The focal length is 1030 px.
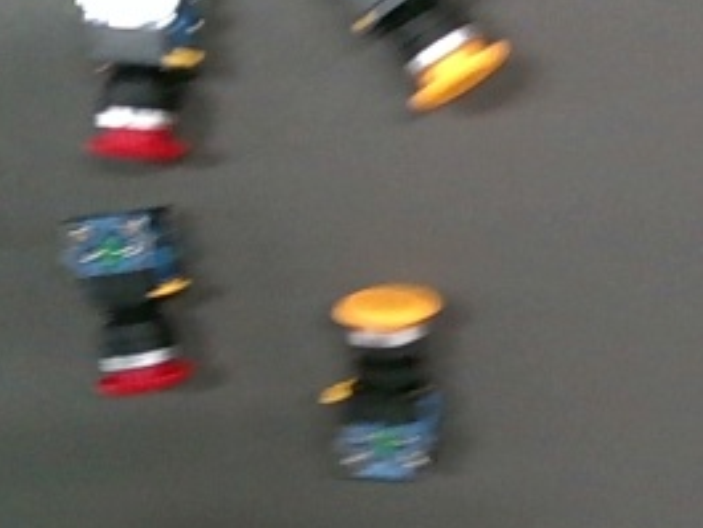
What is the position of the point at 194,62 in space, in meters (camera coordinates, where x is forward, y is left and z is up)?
(0.440, 0.063, 0.083)

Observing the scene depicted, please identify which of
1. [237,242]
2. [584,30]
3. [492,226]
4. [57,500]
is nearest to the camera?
[584,30]

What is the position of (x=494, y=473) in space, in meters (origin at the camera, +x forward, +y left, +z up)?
(0.451, -0.063, -0.092)

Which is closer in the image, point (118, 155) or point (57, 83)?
point (118, 155)

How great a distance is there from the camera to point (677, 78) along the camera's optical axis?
1.302 feet

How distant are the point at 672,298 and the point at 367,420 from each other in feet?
0.45

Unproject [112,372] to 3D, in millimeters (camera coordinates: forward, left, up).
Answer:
(452, 96, -45)

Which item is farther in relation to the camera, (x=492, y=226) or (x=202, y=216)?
(x=202, y=216)

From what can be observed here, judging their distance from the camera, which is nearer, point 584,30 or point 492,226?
point 584,30

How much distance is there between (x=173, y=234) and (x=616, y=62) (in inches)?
8.02

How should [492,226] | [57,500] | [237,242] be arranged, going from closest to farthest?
[492,226] → [237,242] → [57,500]

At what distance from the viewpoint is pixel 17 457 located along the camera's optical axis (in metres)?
0.51

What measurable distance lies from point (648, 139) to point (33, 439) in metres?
0.31

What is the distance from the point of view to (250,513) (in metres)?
0.48

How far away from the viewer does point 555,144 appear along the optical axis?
41.6 cm

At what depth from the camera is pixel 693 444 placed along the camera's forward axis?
1.394 feet

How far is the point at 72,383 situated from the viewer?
49.3 cm

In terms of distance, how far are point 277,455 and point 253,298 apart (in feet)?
0.24

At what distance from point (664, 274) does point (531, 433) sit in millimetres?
91

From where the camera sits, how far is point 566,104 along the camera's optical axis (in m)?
0.41

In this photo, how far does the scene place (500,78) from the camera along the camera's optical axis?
41.6cm

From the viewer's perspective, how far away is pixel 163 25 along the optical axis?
1.373ft

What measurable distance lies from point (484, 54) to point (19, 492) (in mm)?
297
